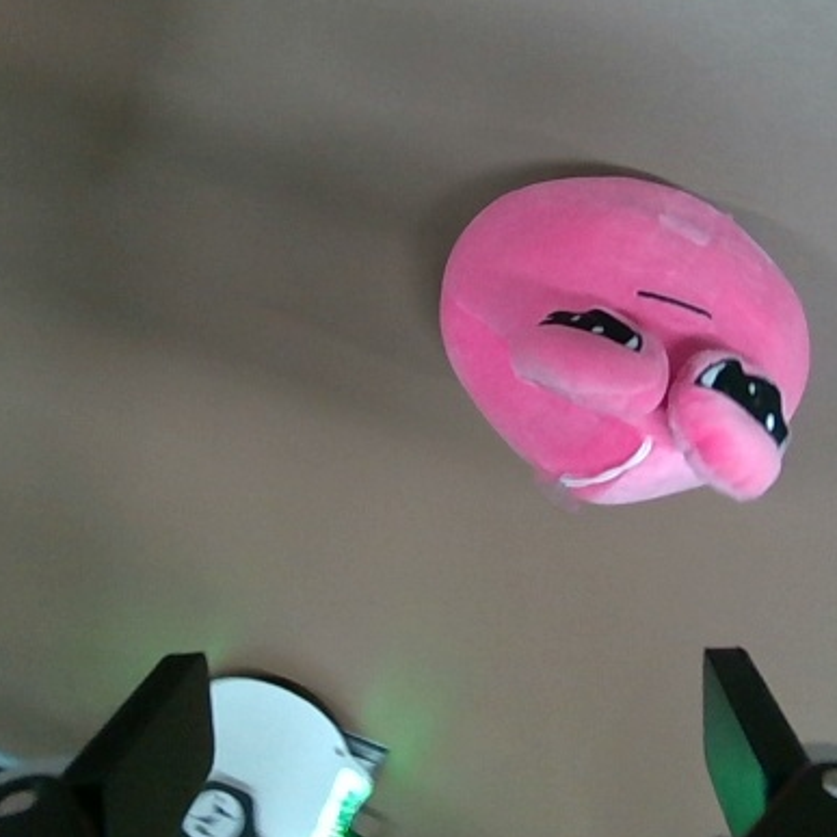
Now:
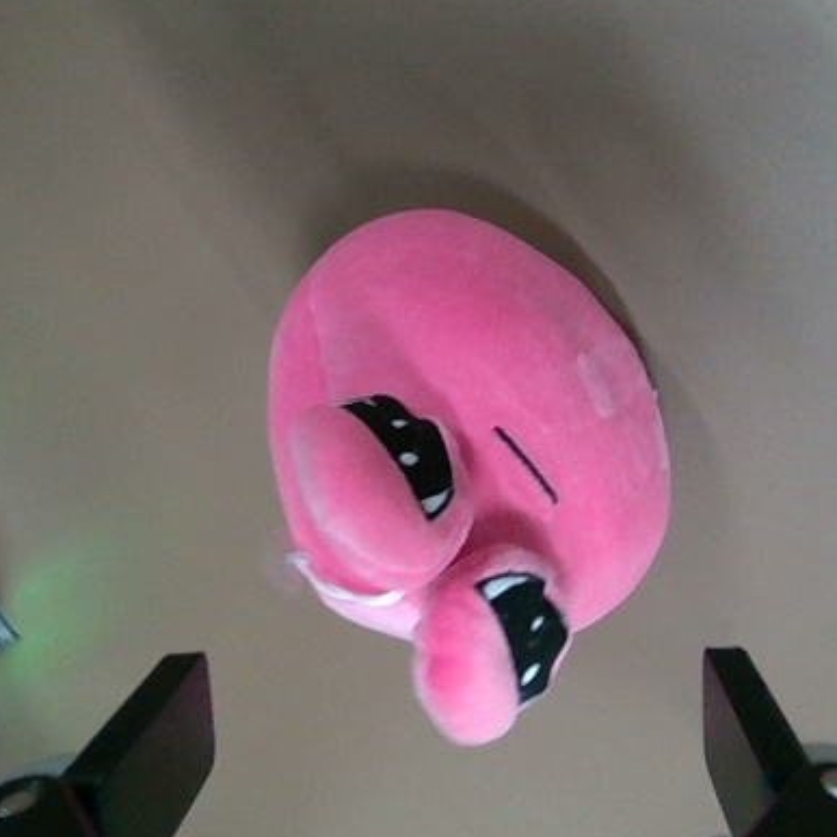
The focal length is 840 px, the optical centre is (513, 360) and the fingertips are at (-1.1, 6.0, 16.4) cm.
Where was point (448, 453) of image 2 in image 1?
[619, 319]
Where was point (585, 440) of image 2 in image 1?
[702, 266]
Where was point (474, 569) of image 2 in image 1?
[687, 376]
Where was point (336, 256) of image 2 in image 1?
[454, 267]
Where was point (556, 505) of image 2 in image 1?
[712, 317]
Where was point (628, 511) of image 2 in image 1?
[765, 300]
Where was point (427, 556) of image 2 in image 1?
[651, 371]
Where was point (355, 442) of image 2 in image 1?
[559, 334]
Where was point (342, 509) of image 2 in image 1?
[580, 371]
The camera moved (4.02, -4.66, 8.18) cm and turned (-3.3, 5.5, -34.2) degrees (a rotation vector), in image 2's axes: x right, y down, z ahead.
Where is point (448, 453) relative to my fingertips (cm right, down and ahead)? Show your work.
In image 1: (619, 319)
Lens distortion: small
With the camera's turn undone = (619, 319) rotated by (3.3, -5.5, 34.2) degrees = (561, 317)
Disparity in y = 317 - 453 = -136 px
Pixels from centre = 317 - 360 = -43 px
Depth = (focal length · move down - pixels from centre · move ahead) / disparity = (840 · (-4.66) - (-43) · 8.18) / (-136) = (-3914.4 - (-351.74)) / (-136) = -3562.66 / (-136) = 26.2 cm
Right of the camera = (x - centre x) · depth / focal length = (448 - 513) · 26.2 / 840 = -2.0 cm
Down from the camera = (y - centre y) · depth / focal length = (453 - 360) · 26.2 / 840 = 2.9 cm
From the fingertips = (right, down, depth) - fingertips = (-2.0, 2.9, 26.2) - (-1.1, 6.0, 16.4) = (-0.9, -3.1, 9.8) cm
If I closed now, would that point be between the fingertips? no
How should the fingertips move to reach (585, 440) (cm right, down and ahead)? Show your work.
In image 1: (702, 266)
Lens distortion: small
With the camera's turn undone = (702, 266) rotated by (3.3, -5.5, 34.2) degrees = (658, 320)
Disparity in y = 320 - 440 = -120 px
Pixels from centre = 320 - 360 = -40 px
Depth = (focal length · move down - pixels from centre · move ahead) / disparity = (840 · (-4.66) - (-40) · 8.18) / (-120) = (-3914.4 - (-327.2)) / (-120) = -3587.2 / (-120) = 29.9 cm
Right of the camera = (x - centre x) · depth / focal length = (585 - 513) · 29.9 / 840 = 2.6 cm
Down from the camera = (y - centre y) · depth / focal length = (440 - 360) · 29.9 / 840 = 2.8 cm
From the fingertips = (right, down, depth) - fingertips = (2.6, 2.8, 29.9) - (-1.1, 6.0, 16.4) = (3.7, -3.2, 13.5) cm
If I closed now, would that point be between the fingertips? no
